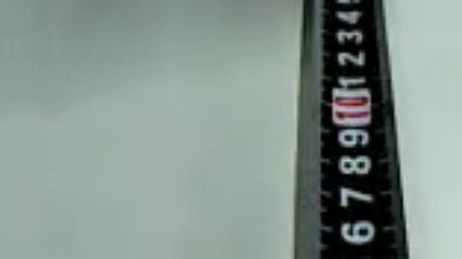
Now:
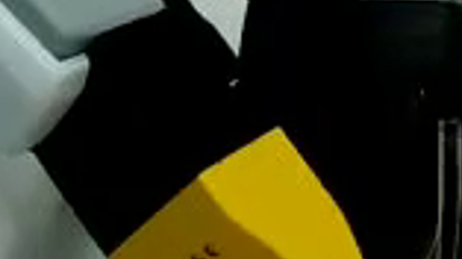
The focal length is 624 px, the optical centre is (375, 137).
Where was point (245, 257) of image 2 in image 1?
out of view
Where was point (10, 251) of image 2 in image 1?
out of view
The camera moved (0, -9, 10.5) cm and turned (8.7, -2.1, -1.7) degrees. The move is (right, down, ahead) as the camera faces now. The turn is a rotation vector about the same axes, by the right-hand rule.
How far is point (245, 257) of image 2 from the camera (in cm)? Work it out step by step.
Match in image 1: out of view, so can't triangulate
Depth by eye ~ 8.6 cm
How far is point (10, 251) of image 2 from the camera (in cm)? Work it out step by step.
Match in image 1: out of view, so can't triangulate
Depth by eye ~ 16.8 cm
